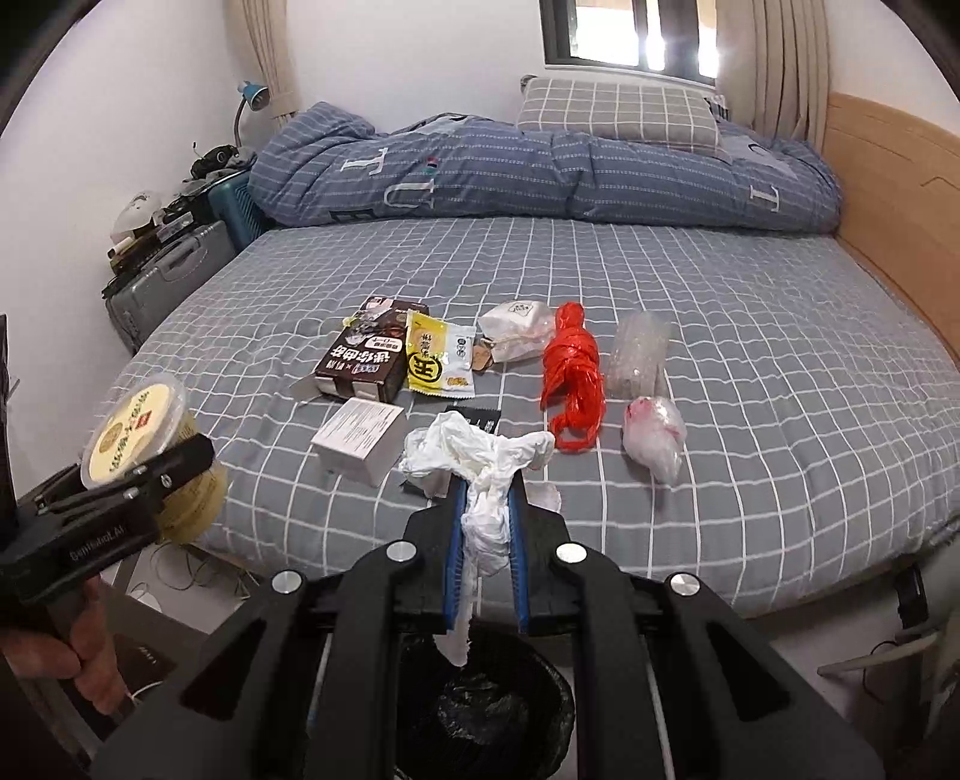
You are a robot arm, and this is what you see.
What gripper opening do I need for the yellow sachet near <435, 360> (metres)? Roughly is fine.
0.08

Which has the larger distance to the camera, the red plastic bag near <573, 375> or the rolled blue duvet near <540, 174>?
rolled blue duvet

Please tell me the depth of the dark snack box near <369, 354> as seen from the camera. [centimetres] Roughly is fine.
40

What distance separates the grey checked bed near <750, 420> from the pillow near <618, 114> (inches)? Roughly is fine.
37

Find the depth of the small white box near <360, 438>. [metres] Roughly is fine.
0.32

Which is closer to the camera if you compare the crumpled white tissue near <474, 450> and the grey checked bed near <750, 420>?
crumpled white tissue

